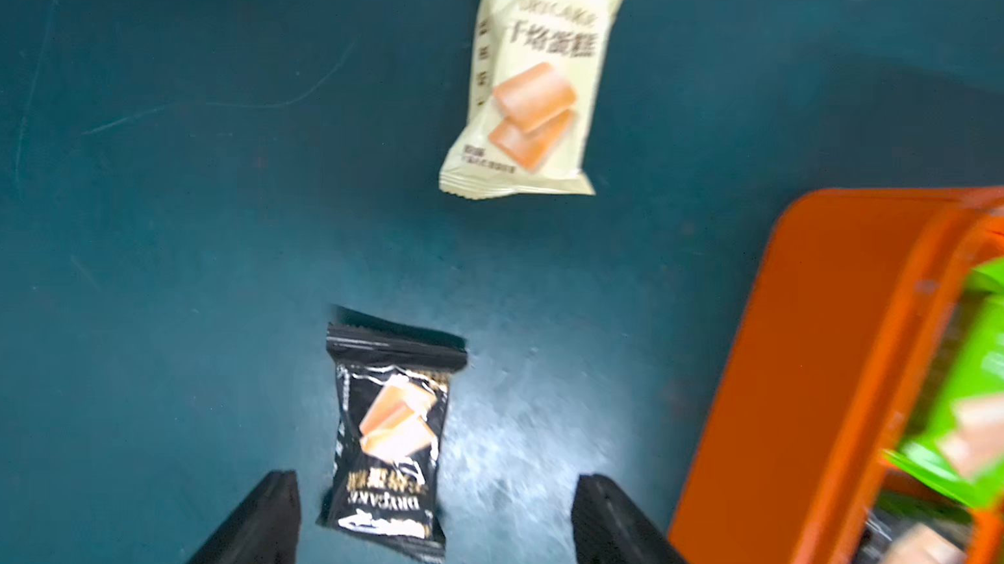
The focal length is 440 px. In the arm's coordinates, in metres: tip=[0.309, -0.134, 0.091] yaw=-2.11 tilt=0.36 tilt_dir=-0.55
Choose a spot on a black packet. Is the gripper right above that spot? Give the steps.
Black packet: pixel (391, 437)
Where the gripper would land: (439, 384)
Gap right in the image ≈ -0.018 m
Gap up in the image ≈ -0.019 m
Image right, in the arm's axes = (cos(yaw), sin(yaw)) = (cos(-2.11), sin(-2.11)) = (-0.513, -0.858)
Image up, in the arm's axes = (-sin(yaw), cos(yaw)) = (0.858, -0.513)
Move = gap right · image right + gap up · image up = -0.018 · (-0.513, -0.858) + (-0.019) · (0.858, -0.513) = (-0.007, 0.025) m
Target = tip + move = (0.309, -0.134) + (-0.007, 0.025) = (0.302, -0.109) m
Distance to move = √((-0.007)² + 0.025²) = 0.026 m
Lined up (within 0.02 m)? 0.026 ≥ 0.02, so no
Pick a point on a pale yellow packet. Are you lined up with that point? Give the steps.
Pale yellow packet: pixel (530, 78)
Where the gripper would land: (439, 384)
Gap right in the image ≈ 0.030 m
Gap up in the image ≈ 0.098 m
Image right, in the arm's axes = (cos(yaw), sin(yaw)) = (cos(-2.11), sin(-2.11)) = (-0.513, -0.858)
Image up, in the arm's axes = (-sin(yaw), cos(yaw)) = (0.858, -0.513)
Move = gap right · image right + gap up · image up = 0.030 · (-0.513, -0.858) + 0.098 · (0.858, -0.513) = (0.069, -0.076) m
Target = tip + move = (0.309, -0.134) + (0.069, -0.076) = (0.378, -0.210) m
Distance to move = √(0.069² + (-0.076)²) = 0.103 m
Lined up (within 0.02 m)? 0.103 ≥ 0.02, so no
